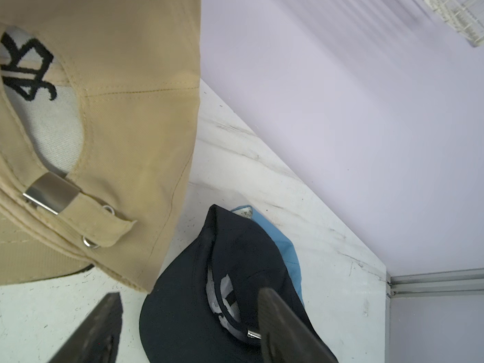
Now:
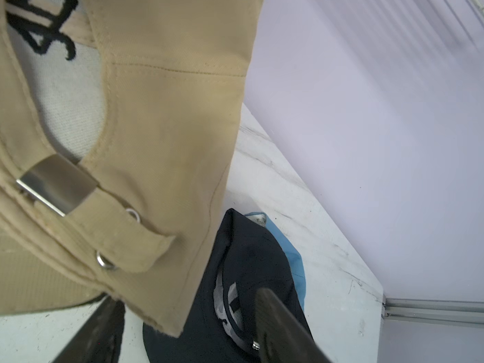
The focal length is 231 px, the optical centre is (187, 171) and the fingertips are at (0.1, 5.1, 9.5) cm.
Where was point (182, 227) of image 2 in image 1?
[146, 215]
